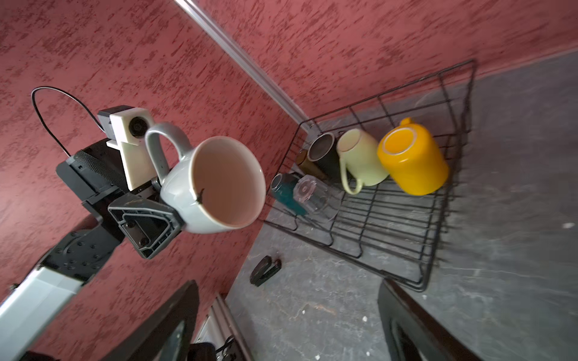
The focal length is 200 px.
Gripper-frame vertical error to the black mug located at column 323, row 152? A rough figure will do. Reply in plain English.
For the arm to point straight at the black mug located at column 323, row 152, its up/down shift in the gripper's own frame is 8 cm down.
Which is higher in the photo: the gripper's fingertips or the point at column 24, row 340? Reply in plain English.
In the photo, the gripper's fingertips appear higher than the point at column 24, row 340.
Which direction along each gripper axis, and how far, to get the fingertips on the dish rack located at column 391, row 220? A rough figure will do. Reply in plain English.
In the gripper's own frame, the offset from the fingertips to the dish rack located at column 391, row 220 is 21 cm right, 16 cm down and 26 cm forward.
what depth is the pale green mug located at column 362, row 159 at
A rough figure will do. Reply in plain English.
The pale green mug located at column 362, row 159 has a depth from the camera of 40 cm.
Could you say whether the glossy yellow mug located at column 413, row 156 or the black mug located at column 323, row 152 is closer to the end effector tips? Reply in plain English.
Comparing the glossy yellow mug located at column 413, row 156 with the black mug located at column 323, row 152, the fingertips are nearer to the glossy yellow mug.
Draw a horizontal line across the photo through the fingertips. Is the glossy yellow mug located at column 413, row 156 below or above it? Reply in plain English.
In the photo, the glossy yellow mug located at column 413, row 156 is above the fingertips.
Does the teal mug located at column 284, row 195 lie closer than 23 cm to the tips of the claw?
no
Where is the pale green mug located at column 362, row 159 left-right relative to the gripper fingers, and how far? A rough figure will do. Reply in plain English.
Measured left/right from the fingertips, the pale green mug located at column 362, row 159 sits 15 cm right.
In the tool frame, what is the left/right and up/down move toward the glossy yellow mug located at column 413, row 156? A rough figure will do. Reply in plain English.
The alignment correction needed for the glossy yellow mug located at column 413, row 156 in the gripper's frame is 19 cm right and 2 cm down.
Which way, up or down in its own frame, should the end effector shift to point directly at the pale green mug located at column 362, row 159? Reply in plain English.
To aim directly at the pale green mug located at column 362, row 159, the end effector must shift, in its own frame, down.
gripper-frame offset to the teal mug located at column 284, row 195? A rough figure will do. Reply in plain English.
Using the gripper's own axes, the move from the fingertips to the teal mug located at column 284, row 195 is 1 cm left, 18 cm down and 38 cm forward.
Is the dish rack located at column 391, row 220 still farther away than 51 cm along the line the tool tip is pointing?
no
